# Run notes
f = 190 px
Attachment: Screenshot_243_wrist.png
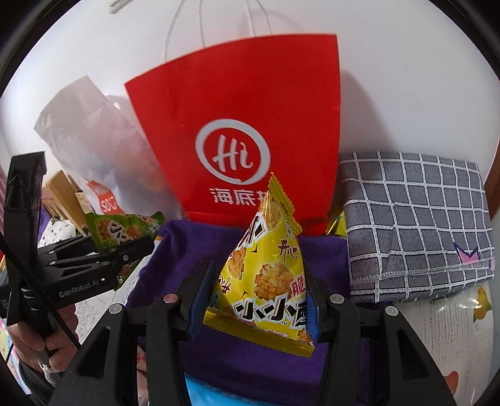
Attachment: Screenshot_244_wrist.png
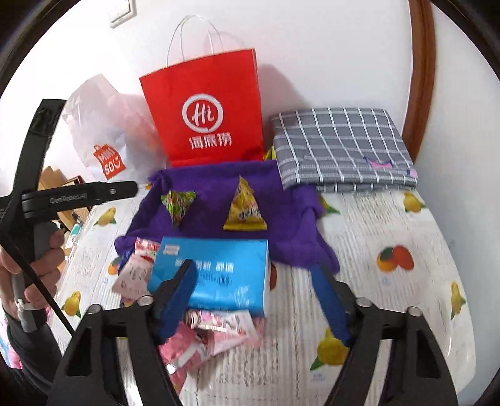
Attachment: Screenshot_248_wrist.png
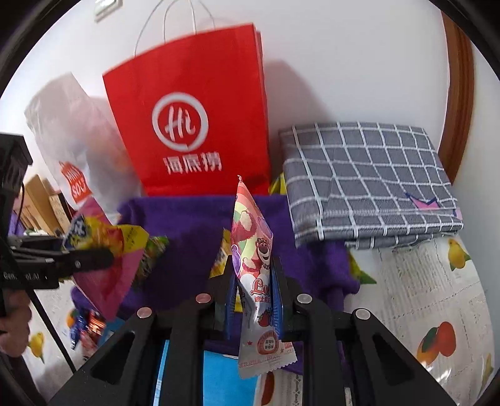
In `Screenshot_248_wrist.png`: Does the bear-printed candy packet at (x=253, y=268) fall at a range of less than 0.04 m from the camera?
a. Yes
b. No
b. No
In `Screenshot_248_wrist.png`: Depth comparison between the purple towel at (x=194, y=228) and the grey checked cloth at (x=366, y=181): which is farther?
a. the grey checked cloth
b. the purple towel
b. the purple towel
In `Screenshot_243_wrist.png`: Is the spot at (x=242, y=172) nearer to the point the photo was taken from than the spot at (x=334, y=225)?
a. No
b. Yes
b. Yes
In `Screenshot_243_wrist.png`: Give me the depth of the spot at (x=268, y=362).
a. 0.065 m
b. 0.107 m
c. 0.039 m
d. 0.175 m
d. 0.175 m
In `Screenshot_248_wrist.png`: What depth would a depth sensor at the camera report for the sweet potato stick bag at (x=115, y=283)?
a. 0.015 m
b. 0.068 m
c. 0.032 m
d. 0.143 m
d. 0.143 m
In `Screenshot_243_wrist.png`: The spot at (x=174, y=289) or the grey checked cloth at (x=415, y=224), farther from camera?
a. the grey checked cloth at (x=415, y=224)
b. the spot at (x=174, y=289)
b. the spot at (x=174, y=289)
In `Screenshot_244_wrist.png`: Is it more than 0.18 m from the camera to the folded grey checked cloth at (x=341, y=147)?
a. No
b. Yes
b. Yes
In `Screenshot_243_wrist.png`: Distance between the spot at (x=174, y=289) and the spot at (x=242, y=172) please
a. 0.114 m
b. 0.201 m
b. 0.201 m
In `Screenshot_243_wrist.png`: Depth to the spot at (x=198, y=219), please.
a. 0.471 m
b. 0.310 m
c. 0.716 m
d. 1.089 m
b. 0.310 m
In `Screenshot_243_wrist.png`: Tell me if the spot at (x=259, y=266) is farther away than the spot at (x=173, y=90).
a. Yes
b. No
b. No
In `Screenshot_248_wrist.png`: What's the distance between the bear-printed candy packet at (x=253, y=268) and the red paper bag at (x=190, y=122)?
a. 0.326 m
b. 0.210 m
b. 0.210 m
